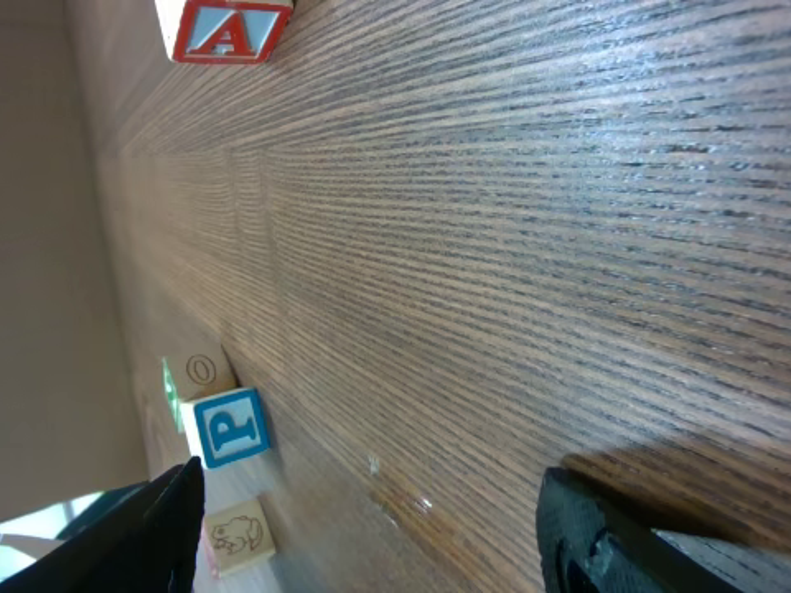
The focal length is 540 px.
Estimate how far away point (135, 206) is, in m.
0.434
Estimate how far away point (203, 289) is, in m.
0.292
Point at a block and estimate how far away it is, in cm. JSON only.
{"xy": [219, 32], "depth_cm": 14.6}
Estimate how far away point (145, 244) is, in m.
0.429
